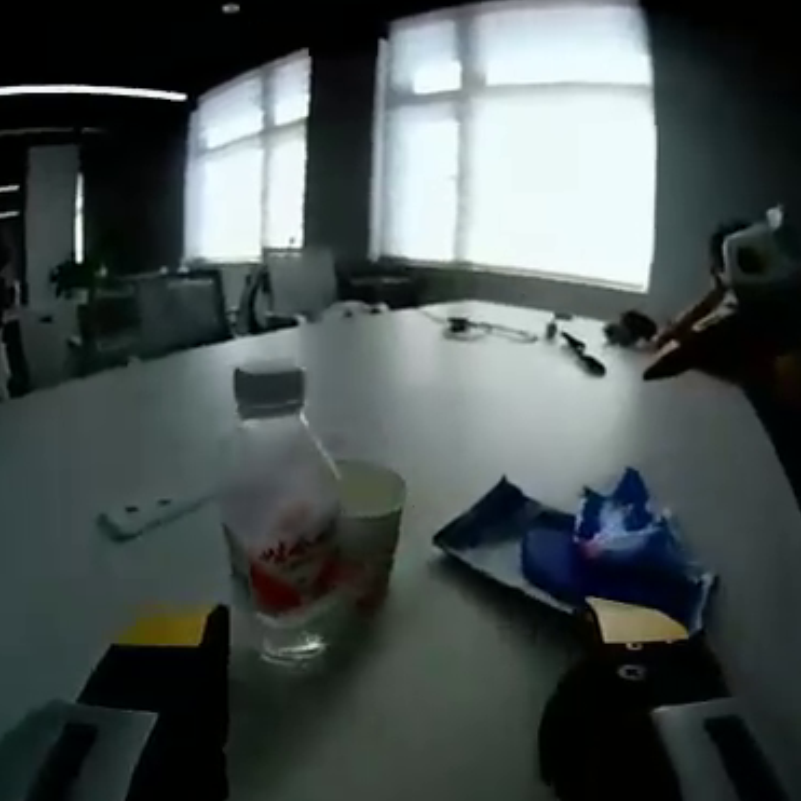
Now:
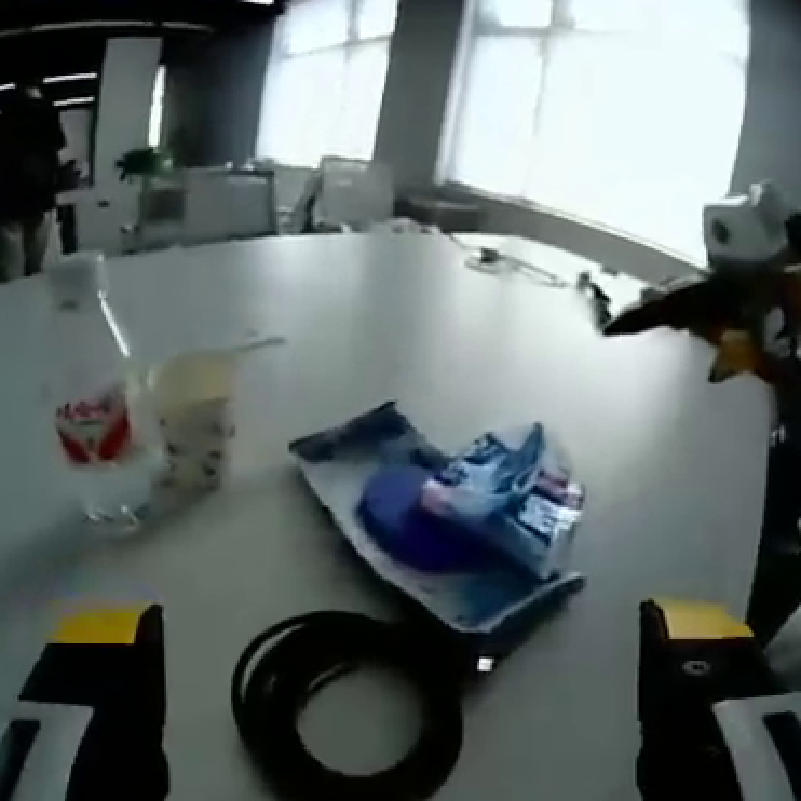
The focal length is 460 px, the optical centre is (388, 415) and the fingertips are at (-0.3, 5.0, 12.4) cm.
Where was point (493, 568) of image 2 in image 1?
[659, 589]
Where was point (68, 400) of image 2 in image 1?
[281, 540]
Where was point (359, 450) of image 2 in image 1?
[498, 527]
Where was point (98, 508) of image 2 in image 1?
[282, 647]
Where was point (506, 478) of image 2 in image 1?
[625, 518]
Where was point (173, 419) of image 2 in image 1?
[356, 537]
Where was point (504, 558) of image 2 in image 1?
[666, 578]
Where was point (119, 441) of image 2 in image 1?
[334, 572]
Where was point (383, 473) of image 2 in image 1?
[528, 543]
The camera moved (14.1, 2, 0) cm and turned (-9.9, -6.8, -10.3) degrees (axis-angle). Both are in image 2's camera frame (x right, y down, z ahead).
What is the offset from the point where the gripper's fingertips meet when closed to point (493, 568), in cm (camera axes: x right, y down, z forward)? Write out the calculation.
Same point in image 1: (659, 589)
Lens distortion: too large to triangulate
Depth: about 27.7 cm
Right of the camera: about 6.7 cm
Down from the camera: about 9.8 cm
Offset = (right, down, depth) - fingertips = (6.7, 9.8, 27.7) - (-0.3, 5.0, 12.4) = (7.0, 4.8, 15.3) cm
If I closed now, would that point be between the fingertips? no
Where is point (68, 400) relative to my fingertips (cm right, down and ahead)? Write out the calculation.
Same point in image 1: (281, 540)
Lens distortion: too large to triangulate
Depth: about 19.9 cm
Right of the camera: about -16.9 cm
Down from the camera: about -0.8 cm
Offset = (right, down, depth) - fingertips = (-16.9, -0.8, 19.9) - (-0.3, 5.0, 12.4) = (-16.6, -5.8, 7.5) cm
If I closed now, would that point be between the fingertips? no
